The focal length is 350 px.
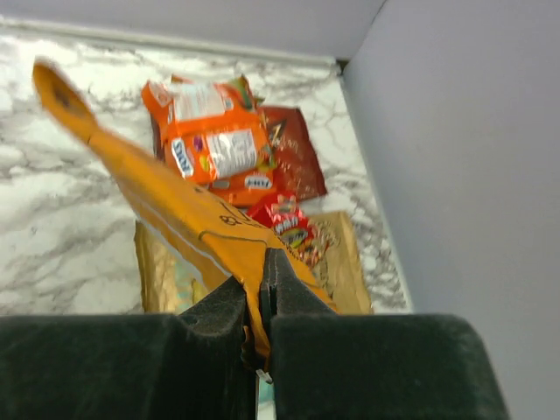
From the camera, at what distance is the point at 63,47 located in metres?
0.478

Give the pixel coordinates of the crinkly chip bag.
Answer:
(167, 197)

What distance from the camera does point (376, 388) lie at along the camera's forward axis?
3.0cm

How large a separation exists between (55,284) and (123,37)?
377 millimetres

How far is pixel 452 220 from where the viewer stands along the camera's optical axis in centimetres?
45.7

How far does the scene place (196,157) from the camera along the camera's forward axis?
39.1cm

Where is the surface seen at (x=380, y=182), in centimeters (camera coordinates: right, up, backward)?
(16.6, 4.9, -58.0)

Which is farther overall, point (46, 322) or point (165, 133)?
point (165, 133)

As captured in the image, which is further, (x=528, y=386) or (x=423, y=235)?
(x=423, y=235)

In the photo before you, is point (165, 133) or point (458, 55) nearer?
point (165, 133)

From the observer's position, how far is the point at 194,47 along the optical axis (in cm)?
55.5

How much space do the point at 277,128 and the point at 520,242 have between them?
13.43 inches

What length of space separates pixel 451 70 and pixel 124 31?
0.478 meters

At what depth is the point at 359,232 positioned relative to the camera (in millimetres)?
509

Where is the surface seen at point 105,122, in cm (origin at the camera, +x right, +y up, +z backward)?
(-23.3, 11.7, -45.2)

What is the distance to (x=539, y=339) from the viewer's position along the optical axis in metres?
0.358

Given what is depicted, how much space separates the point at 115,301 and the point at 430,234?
418mm

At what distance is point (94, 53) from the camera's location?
19.28 inches
